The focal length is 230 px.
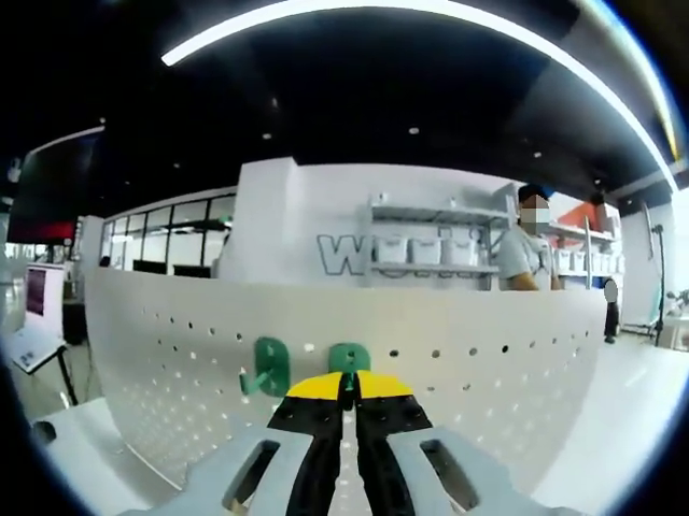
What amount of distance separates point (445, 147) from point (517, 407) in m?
2.765

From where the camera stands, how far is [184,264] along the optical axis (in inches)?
133.29

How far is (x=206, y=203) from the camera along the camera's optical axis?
11.172 feet

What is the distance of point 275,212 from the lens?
2.516 m

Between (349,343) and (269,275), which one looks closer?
(349,343)

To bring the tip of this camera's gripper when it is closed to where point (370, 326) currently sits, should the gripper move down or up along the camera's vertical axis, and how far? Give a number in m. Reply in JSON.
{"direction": "up", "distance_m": 0.020}

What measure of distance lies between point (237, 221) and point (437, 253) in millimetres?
2300

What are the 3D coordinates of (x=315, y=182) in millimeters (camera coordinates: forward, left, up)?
(2763, 414, 1073)

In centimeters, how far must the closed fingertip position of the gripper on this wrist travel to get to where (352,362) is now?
0.9

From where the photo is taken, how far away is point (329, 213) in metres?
2.713

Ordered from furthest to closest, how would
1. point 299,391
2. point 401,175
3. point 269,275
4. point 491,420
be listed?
1. point 401,175
2. point 269,275
3. point 491,420
4. point 299,391

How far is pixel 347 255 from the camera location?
2.655 m

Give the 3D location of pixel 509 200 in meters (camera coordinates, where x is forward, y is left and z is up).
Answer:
(1.875, -1.682, 0.684)

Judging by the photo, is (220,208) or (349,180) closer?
(349,180)

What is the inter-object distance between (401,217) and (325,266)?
1026mm

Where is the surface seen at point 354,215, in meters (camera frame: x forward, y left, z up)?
(2.676, -0.076, 0.602)

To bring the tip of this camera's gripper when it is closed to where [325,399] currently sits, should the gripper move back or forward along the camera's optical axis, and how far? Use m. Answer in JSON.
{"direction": "back", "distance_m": 0.050}

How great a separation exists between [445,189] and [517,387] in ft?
9.383

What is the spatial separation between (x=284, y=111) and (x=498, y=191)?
2600 millimetres

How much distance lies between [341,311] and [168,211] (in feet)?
16.729

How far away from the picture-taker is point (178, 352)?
147 millimetres

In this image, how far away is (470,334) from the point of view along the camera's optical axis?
0.404 ft

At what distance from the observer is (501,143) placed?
1.915 meters

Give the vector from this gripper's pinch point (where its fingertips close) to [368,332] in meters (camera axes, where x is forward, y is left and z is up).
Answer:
(0.003, -0.001, 0.016)

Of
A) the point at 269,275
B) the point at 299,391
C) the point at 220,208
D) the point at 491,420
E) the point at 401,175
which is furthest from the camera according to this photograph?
the point at 220,208

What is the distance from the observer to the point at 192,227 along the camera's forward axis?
3422mm

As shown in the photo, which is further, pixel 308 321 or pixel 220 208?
pixel 220 208
